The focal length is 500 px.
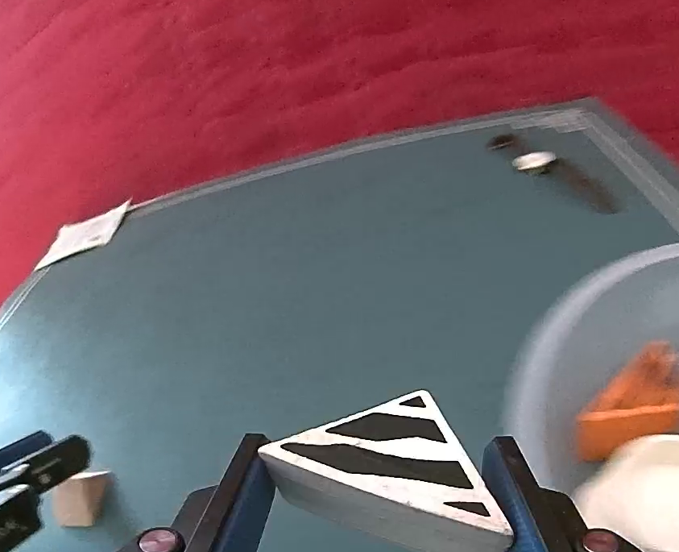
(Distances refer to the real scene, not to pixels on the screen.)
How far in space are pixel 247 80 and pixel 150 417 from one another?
450 millimetres

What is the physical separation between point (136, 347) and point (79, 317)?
12.9 cm

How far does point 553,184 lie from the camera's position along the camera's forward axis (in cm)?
37.9

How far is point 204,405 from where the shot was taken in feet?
0.936

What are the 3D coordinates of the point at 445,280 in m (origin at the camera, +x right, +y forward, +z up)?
(0.068, 0.315, -0.003)

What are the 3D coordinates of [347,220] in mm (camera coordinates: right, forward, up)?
(7, 429, 48)

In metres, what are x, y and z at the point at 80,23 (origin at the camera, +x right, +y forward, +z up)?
(-0.368, 0.567, 0.359)

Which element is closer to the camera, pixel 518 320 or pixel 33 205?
pixel 518 320

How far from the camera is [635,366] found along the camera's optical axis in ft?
0.571

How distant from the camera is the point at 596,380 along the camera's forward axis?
0.669ft

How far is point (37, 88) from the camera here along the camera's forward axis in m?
0.623

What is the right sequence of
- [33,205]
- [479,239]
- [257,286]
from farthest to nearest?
1. [33,205]
2. [257,286]
3. [479,239]

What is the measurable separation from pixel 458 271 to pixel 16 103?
2.397 ft

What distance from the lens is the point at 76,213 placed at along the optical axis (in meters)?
0.722

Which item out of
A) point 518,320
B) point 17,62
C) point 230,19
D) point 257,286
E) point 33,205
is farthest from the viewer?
point 33,205

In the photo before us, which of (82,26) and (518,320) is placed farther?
(82,26)

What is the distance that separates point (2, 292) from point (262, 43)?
72.3cm

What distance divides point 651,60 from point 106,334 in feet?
2.186

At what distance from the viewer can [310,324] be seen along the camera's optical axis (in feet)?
1.049

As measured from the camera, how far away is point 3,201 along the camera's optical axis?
2.404 ft

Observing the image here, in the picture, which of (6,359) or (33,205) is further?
(33,205)

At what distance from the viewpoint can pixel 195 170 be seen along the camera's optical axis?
66.1 cm

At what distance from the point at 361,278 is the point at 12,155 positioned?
2.265 feet
